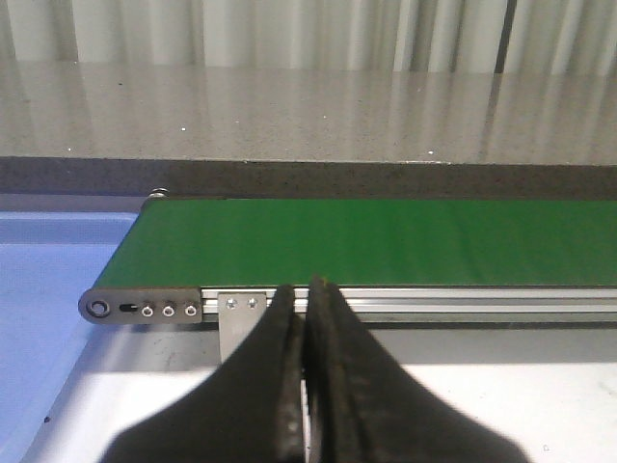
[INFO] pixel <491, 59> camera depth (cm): 111.3
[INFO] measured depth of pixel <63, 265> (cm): 47.2
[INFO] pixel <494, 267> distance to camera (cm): 36.2
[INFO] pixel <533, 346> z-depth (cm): 38.6
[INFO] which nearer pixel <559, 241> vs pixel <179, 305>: pixel <179, 305>
